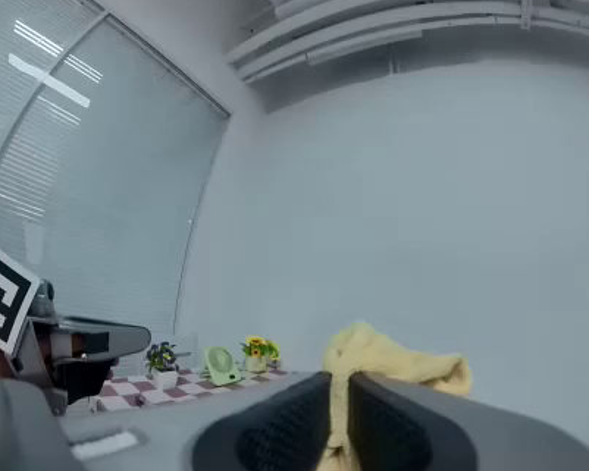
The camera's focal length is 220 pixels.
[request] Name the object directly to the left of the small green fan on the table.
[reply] A potted plant
[request] What's the z-distance of the point at (184, 257) from the camera?
[reply] 130.6 cm.
[request] The point at (388, 91): more than 200 cm from the lens or not?
[reply] Nope.
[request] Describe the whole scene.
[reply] A gripper with dark fingertips holds a yellow cloth in front of a plain pale wall. To the left, a table with a checked covering has a potted plant, a small green fan and yellow flowers on it. A large window with blinds is at the upper left, and part of another robotic device with a black and white marker is at the left edge.
[request] How much distance separates the camera from the point at (522, 200)?
[reply] 65.6 cm.
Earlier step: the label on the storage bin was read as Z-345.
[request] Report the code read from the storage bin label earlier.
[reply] The storage bin label read Z-345.
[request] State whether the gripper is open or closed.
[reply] Closed on a yellow cloth
[request] Pick the farther one: the cloth at (384, 363) or the point at (228, 330).
[reply] The point at (228, 330).
